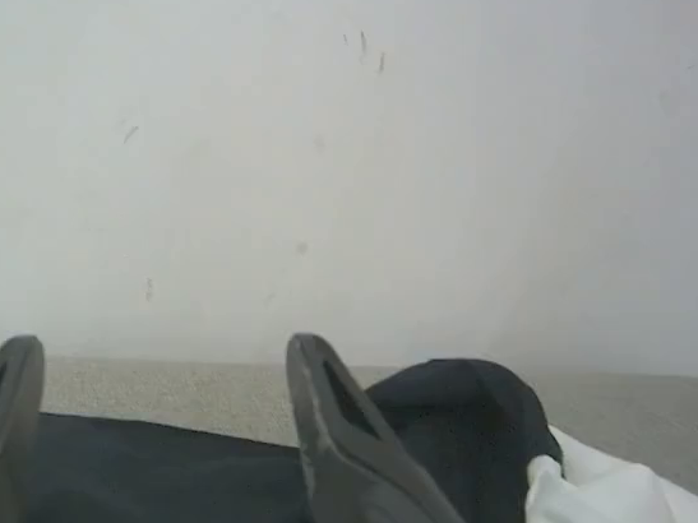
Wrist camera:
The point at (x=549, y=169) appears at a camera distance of 59.4 centimetres.
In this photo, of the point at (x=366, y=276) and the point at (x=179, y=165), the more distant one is the point at (x=366, y=276).
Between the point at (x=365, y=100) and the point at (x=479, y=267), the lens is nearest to the point at (x=365, y=100).
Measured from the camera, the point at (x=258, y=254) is 52.9 centimetres away.
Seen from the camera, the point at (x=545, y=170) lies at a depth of 59.3 centimetres.
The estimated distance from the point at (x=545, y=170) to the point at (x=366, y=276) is 17.4 centimetres.
